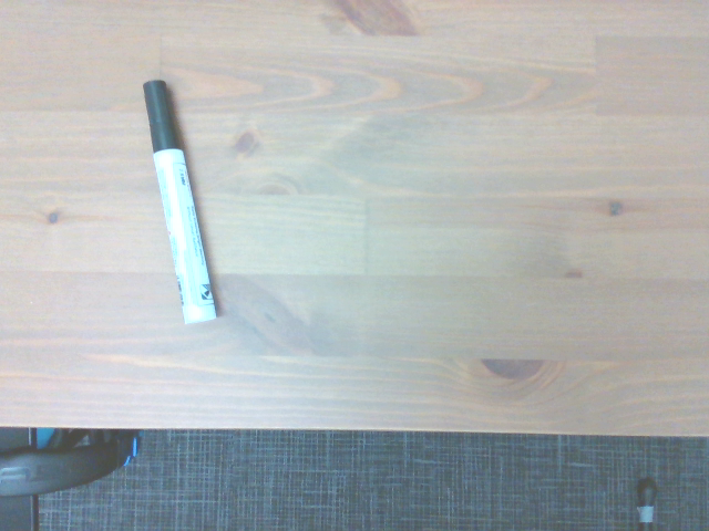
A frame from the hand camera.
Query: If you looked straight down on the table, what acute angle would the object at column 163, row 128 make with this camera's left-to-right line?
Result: 79 degrees
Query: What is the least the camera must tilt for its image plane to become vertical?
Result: 88 degrees
